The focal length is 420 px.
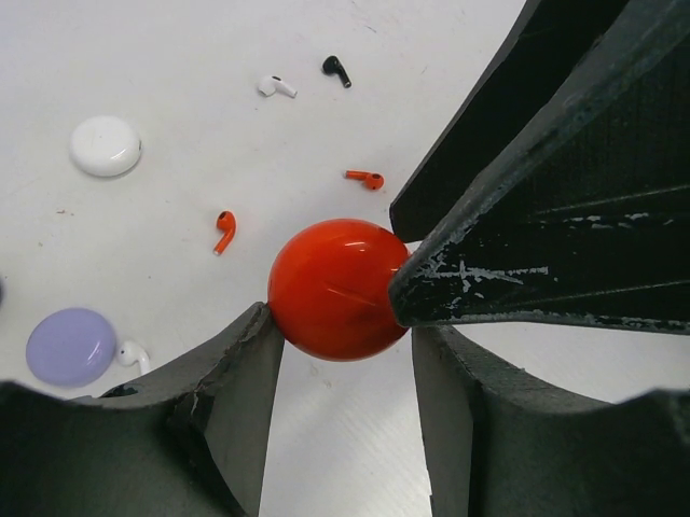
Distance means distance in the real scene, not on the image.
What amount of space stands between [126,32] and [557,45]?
0.39 m

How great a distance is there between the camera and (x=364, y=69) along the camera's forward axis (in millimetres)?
392

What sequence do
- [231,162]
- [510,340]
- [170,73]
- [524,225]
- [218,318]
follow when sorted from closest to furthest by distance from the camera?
[524,225], [218,318], [510,340], [231,162], [170,73]

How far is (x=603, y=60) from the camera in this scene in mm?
68

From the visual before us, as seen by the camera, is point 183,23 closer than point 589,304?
No

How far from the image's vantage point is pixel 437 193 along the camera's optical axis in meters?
0.13

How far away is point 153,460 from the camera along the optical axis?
0.184 feet

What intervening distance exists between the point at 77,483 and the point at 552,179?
3.26 inches

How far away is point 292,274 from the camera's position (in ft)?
0.41

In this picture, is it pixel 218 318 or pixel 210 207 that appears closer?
pixel 218 318

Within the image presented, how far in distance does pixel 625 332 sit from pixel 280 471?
0.28 m

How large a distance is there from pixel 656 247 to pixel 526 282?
0.02 meters

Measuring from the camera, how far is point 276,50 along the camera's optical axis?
0.39m

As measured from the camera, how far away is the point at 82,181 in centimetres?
31.7

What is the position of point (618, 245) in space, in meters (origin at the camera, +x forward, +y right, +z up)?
(0.081, 0.053, 0.003)

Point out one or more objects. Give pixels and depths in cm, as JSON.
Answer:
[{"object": "purple case", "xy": [70, 345], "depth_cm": 25.9}, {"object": "bench", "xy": [334, 442], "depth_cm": 27.7}, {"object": "white earbud", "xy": [276, 85], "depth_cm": 36.5}, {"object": "black earbud", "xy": [336, 70], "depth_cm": 38.2}, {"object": "white case", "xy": [106, 145], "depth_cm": 31.1}, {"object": "red case", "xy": [329, 285], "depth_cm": 12.5}]

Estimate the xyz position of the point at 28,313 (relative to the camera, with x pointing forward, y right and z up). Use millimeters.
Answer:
(279, -212, -34)

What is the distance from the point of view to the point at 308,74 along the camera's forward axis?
38.1 centimetres
